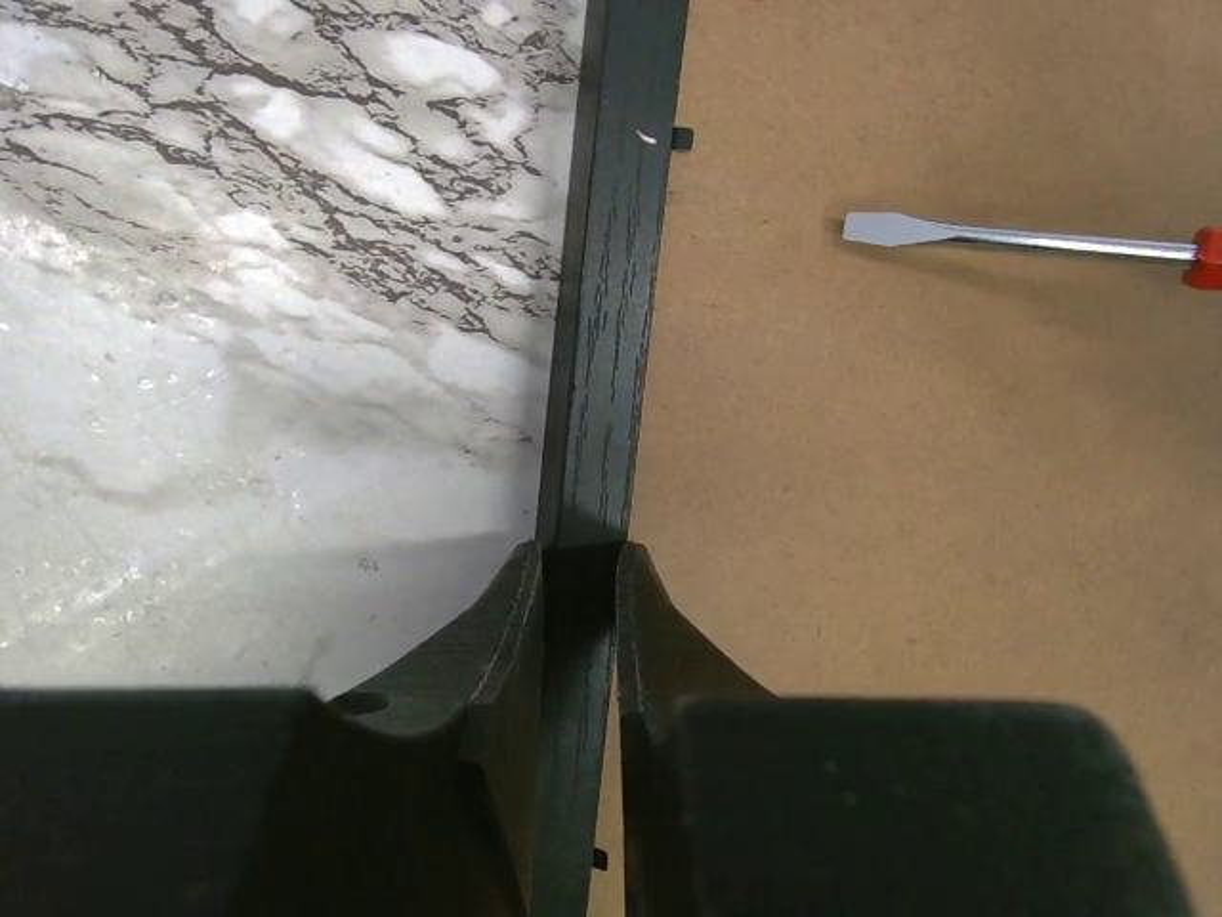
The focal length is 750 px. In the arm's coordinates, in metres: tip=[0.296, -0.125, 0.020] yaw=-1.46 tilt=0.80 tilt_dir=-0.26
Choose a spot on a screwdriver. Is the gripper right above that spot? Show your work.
Screwdriver: at (888, 230)
Spot straight below the gripper: (583, 562)
Offset right in the image ≈ 0.068 m
Offset up in the image ≈ 0.068 m
Image right, in the arm's axes = (cos(yaw), sin(yaw)) = (cos(-1.46), sin(-1.46)) = (0.111, -0.994)
Image up, in the arm's axes = (-sin(yaw), cos(yaw)) = (0.994, 0.111)
Move = offset right * image right + offset up * image up = 0.068 * (0.111, -0.994) + 0.068 * (0.994, 0.111) = (0.075, -0.060) m
Target = tip + move = (0.296, -0.125) + (0.075, -0.060) = (0.371, -0.185) m
Length of the move = sqrt(0.075^2 + (-0.060)^2) = 0.096 m
Lined up (within 0.02 m)? 0.096 >= 0.02, so no
